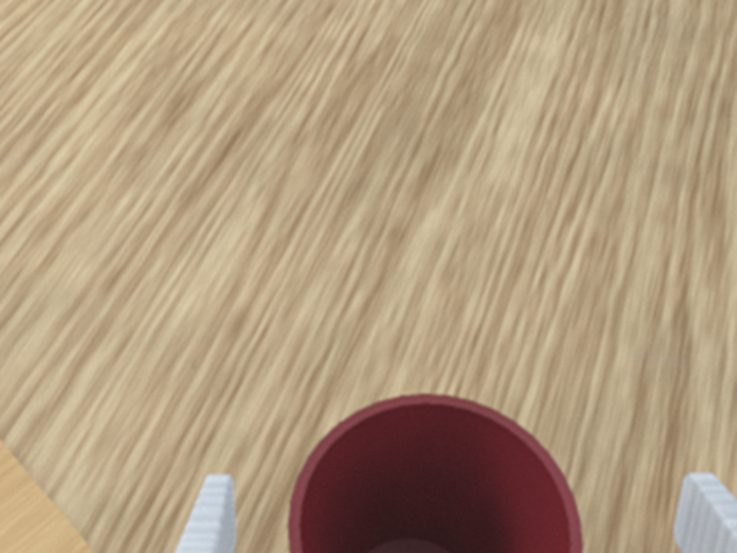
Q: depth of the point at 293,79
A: Approximately 42.3 cm.
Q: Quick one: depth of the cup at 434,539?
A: Close to 27.5 cm.
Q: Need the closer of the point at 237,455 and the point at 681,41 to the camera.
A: The nearer one is the point at 237,455.
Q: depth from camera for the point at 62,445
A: Roughly 29.9 cm.
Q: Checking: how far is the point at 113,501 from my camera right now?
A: Roughly 28.7 cm.
